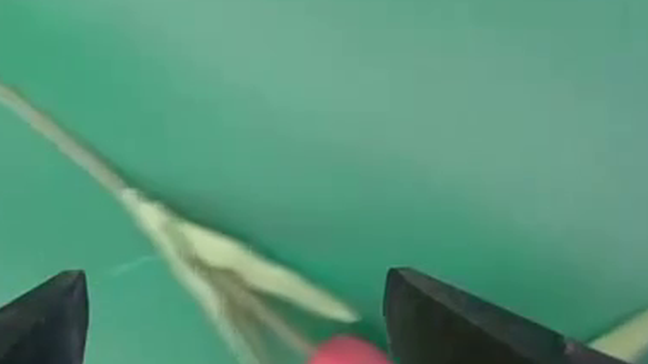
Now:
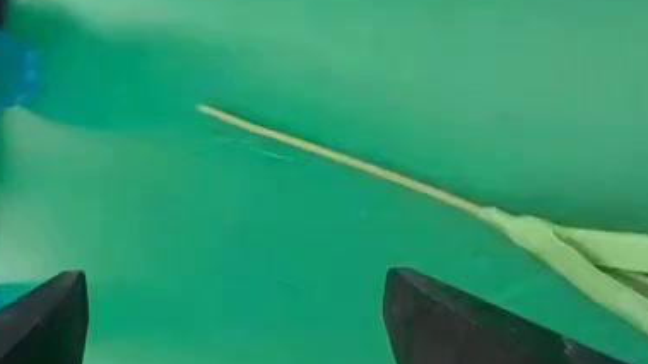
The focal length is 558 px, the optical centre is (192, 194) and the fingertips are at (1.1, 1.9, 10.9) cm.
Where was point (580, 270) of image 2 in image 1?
[177, 255]
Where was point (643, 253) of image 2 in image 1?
[221, 251]
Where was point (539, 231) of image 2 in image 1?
[159, 218]
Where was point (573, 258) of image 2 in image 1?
[175, 245]
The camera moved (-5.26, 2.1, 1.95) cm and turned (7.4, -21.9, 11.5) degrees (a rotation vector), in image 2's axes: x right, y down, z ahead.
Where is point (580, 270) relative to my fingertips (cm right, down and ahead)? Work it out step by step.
Same point in image 1: (177, 255)
Lens distortion: small
Corrected for the turn = (177, 255) rotated by (-7.4, 21.9, -11.5) degrees = (422, 316)
Disparity in x = 422 − 580 = -158 px
Pixels from centre = 422 − 192 = 230 px
Depth = (focal length × move right − pixels from centre × move ahead) / disparity = (558 × (-5.26) − 230 × 1.95) / (-158) = (-2935.08 − 448.5) / (-158) = -3383.58 / (-158) = 21.4 cm
Right of the camera ≈ 15.0 cm
Down from the camera ≈ 3.0 cm
Offset = (right, down, depth) − fingertips = (15.0, 3.0, 21.4) − (1.1, 1.9, 10.9) = (13.9, 1.1, 10.5) cm
Is that point where the fingertips would close? no
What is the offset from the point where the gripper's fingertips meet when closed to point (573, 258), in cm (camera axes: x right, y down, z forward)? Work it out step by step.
Same point in image 1: (175, 245)
Lens distortion: small
Corrected for the turn = (175, 245) rotated by (-7.4, 21.9, -11.5) degrees = (417, 305)
Disparity in x = 417 − 573 = -156 px
Pixels from centre = 417 − 192 = 225 px
Depth = (focal length × move right − pixels from centre × move ahead) / disparity = (558 × (-5.26) − 225 × 1.95) / (-156) = (-2935.08 − 438.75) / (-156) = -3373.83 / (-156) = 21.6 cm
Right of the camera ≈ 14.9 cm
Down from the camera ≈ 2.5 cm
Offset = (right, down, depth) − fingertips = (14.9, 2.5, 21.6) − (1.1, 1.9, 10.9) = (13.8, 0.6, 10.7) cm
Is that point where the fingertips would close? no
